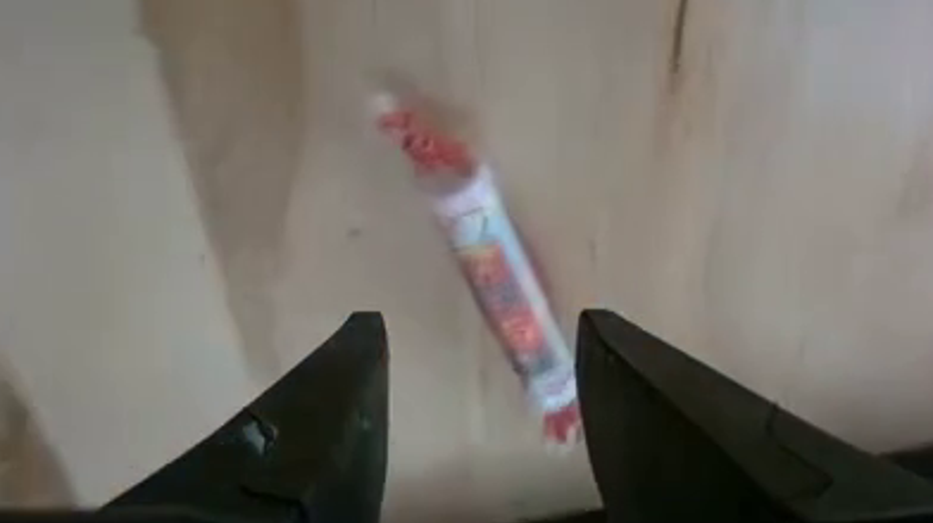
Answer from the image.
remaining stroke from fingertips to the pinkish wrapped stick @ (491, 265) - 3.8 cm
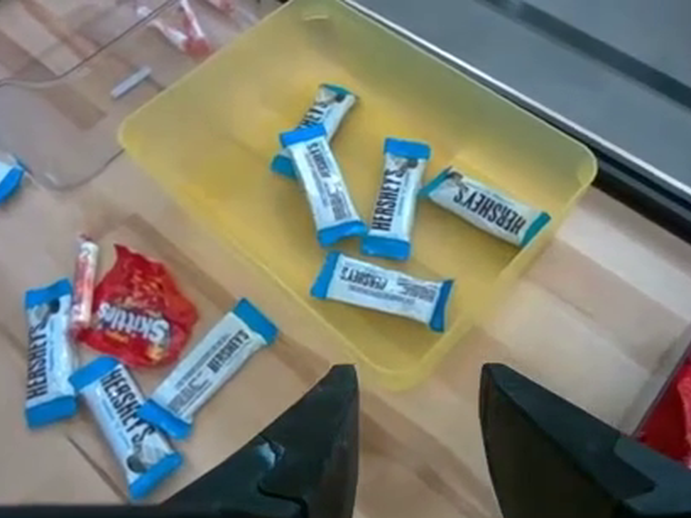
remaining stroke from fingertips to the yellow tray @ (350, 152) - 33.1 cm
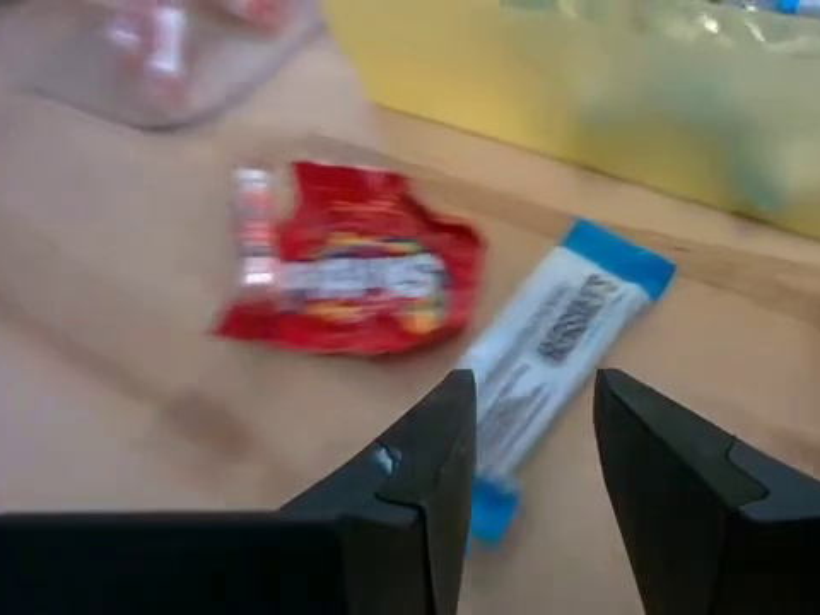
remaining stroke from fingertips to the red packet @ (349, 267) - 7.3 cm
